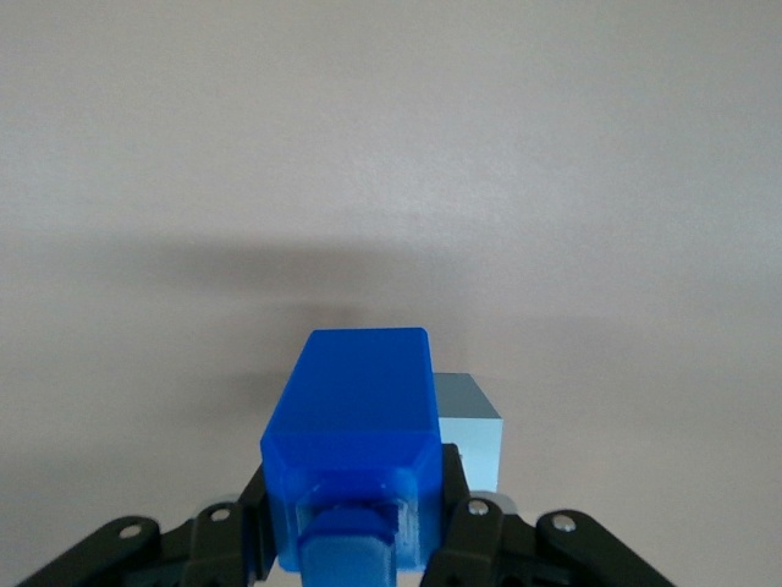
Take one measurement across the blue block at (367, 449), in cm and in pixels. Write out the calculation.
Physical size ≈ 4.5 cm
Edges: (263, 453), (440, 447)
Apparent size = √((440 − 263)² + (453 − 447)²) = 177 px
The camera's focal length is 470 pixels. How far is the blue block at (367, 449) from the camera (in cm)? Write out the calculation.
Distance from the camera = focal length × physical size / apparent size = 470 × 4.5 / 177 = 11.9 cm
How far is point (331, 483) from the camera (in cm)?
11.5
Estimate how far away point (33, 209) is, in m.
0.294
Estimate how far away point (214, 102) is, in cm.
29.3
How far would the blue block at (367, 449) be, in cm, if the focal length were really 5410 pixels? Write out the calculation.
Distance from the camera = focal length × physical size / apparent size = 5410 × 4.5 / 177 = 137.5 cm
